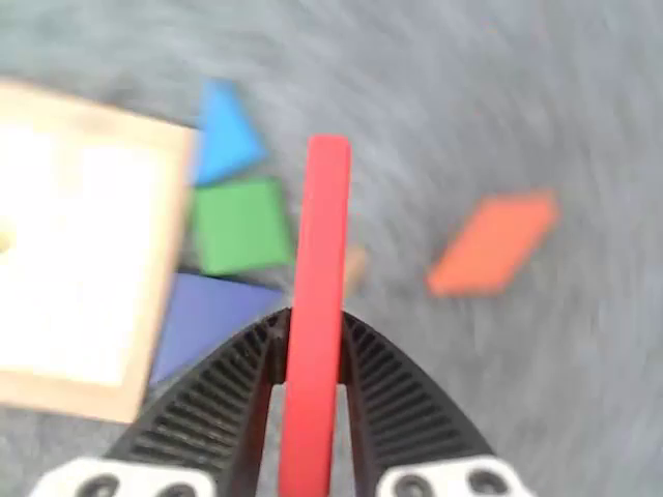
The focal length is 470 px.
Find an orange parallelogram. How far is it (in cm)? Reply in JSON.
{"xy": [493, 241], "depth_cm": 22.1}
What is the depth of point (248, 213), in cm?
19.8
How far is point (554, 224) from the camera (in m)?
0.234
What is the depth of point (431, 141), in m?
0.219
